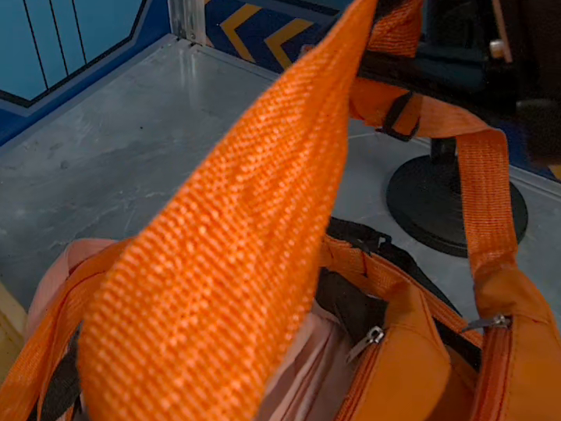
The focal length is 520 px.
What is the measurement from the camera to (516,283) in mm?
349

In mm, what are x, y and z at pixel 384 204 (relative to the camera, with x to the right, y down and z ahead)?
(94, -10, 586)

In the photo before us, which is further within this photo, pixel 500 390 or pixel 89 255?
pixel 89 255

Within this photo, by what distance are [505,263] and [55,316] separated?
0.939 ft

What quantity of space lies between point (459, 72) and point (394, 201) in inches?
14.62

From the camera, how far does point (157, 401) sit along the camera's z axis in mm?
75

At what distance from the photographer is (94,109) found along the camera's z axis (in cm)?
66.2

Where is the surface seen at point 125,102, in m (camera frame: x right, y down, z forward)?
(-0.207, -0.134, 0.671)

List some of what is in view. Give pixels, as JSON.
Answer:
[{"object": "black stand", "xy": [450, 208]}]

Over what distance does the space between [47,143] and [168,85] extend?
18.7 centimetres

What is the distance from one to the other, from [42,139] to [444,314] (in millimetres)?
480

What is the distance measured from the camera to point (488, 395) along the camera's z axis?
30.6 cm

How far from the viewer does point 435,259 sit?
0.55 m

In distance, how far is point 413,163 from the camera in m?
0.60

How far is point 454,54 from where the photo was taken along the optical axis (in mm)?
219

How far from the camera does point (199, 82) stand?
2.330 feet

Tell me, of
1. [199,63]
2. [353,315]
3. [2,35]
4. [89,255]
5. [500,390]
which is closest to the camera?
[500,390]

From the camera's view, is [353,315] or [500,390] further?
[353,315]
